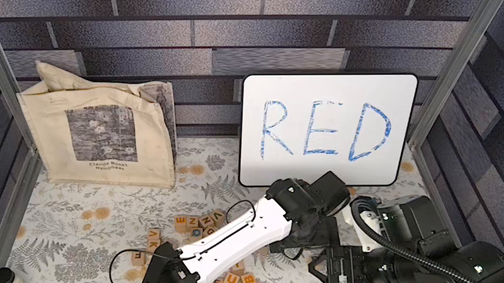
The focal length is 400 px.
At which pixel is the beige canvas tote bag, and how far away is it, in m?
(82, 129), 1.008 m
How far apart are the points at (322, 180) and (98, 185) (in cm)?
65.7
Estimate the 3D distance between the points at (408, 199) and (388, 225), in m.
0.043
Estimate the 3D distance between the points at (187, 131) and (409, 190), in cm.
67.3
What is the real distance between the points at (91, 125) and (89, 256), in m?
0.328
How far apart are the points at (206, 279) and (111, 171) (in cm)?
61.6
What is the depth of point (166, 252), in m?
0.587
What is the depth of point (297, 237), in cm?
73.8
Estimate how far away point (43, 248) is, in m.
0.998
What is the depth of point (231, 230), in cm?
60.8
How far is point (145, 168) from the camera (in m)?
1.088
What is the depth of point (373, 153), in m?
1.015
